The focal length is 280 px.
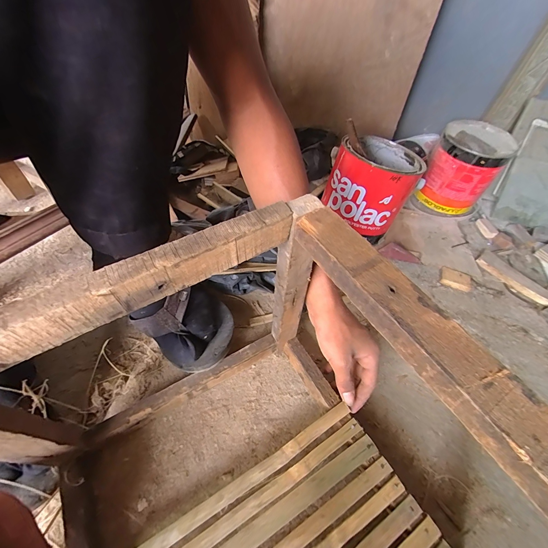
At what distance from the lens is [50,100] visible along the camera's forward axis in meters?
0.186

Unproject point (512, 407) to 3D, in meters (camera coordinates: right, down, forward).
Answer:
(0.117, 0.066, 0.135)

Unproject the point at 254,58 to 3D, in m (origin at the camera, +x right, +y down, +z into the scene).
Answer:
(-0.019, -0.215, 0.275)

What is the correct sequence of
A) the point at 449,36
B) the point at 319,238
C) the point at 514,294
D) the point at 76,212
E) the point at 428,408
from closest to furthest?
the point at 319,238 → the point at 76,212 → the point at 428,408 → the point at 514,294 → the point at 449,36

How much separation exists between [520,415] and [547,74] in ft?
2.939

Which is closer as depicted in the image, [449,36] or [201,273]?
[201,273]

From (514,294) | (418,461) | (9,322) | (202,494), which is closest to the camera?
(9,322)

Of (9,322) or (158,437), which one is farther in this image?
(158,437)

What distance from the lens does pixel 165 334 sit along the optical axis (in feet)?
1.230

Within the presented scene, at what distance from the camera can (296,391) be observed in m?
0.394

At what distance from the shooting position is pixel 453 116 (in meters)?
0.757

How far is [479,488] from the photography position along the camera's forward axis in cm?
34.2

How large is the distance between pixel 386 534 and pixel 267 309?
1.002ft

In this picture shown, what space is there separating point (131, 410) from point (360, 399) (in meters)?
0.280

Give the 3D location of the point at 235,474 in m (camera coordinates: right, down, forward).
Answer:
(-0.046, 0.237, 0.326)

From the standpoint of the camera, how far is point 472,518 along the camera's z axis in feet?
1.052

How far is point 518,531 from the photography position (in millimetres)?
319

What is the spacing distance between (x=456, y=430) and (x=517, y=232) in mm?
514

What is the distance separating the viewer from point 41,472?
315mm

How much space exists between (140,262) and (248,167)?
0.641ft

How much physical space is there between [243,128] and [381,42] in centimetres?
54.1

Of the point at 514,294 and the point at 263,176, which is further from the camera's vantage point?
the point at 514,294

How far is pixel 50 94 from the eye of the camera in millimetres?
183
